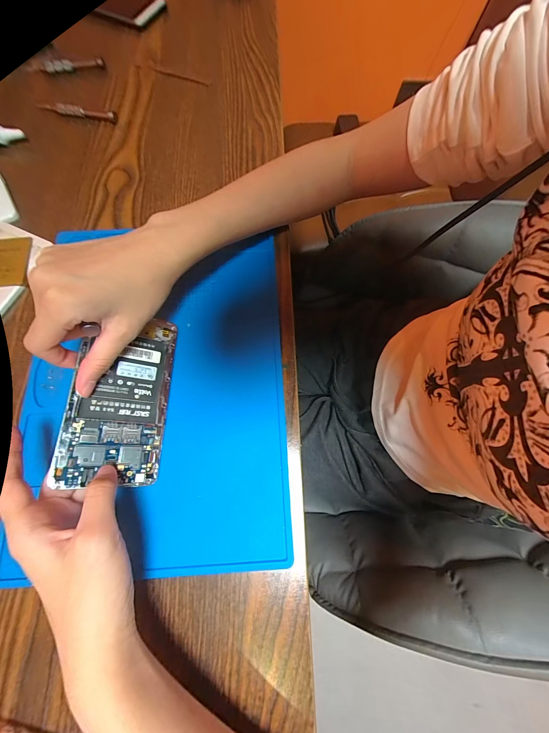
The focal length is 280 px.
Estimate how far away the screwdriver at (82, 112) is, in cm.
34.4
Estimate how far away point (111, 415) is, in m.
0.23
